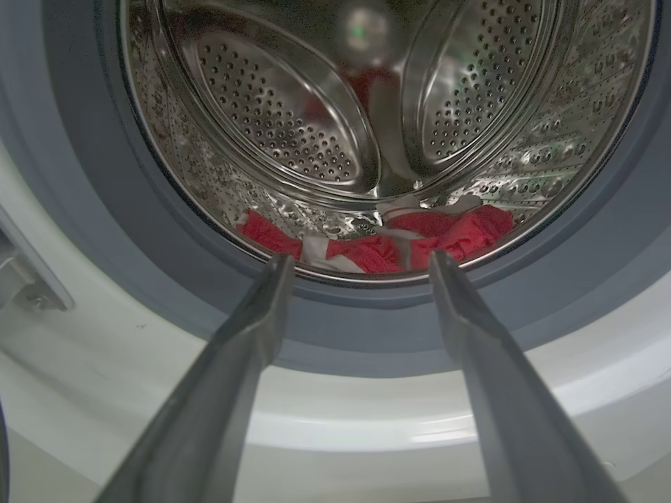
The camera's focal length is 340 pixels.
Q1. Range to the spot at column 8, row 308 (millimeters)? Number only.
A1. 204

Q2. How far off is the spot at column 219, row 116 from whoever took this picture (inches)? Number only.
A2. 20.3

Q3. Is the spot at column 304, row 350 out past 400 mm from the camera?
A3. No

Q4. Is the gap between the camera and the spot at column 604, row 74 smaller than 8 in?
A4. No

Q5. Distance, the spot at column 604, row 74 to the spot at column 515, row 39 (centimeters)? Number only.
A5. 14.3

